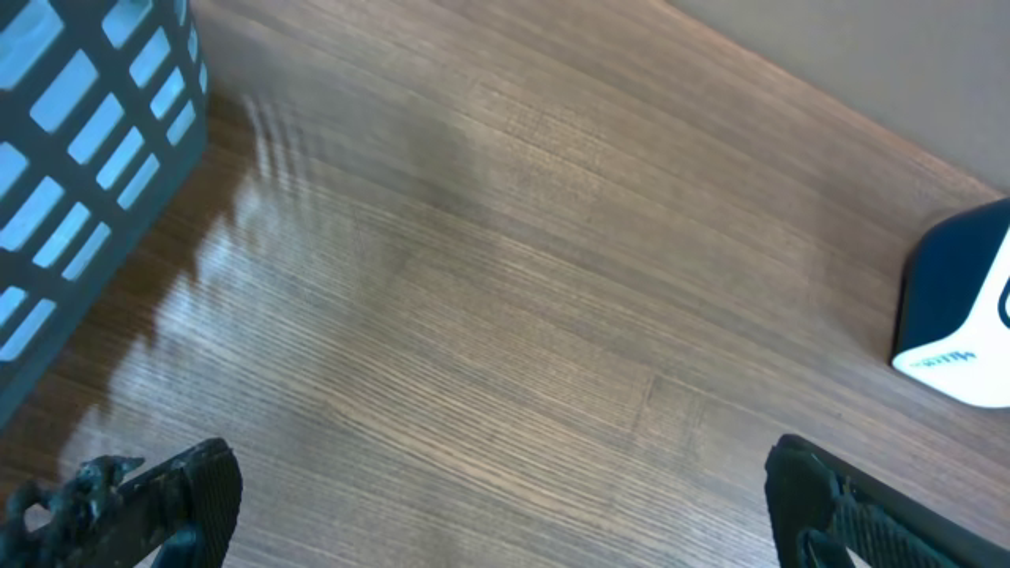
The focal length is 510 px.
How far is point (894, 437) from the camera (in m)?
0.339
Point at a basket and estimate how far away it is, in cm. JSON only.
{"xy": [103, 68], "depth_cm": 17.3}
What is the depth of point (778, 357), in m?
0.335
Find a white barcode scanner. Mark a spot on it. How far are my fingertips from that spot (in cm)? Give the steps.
Where the fingertips would meet: at (501, 467), depth: about 9.5 cm
White barcode scanner: at (952, 332), depth: about 31.1 cm
Forward = object depth - fingertip depth = 31.1 - 9.5 = 21.6 cm
Right of the fingertips: about 27.5 cm
Down from the fingertips: about -0.5 cm
Straight-line distance = sqrt(forward^2 + right^2 + down^2) = sqrt(21.6^2 + 27.5^2 + (-0.5)^2) = 35.0 cm
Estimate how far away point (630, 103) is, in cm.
36.7
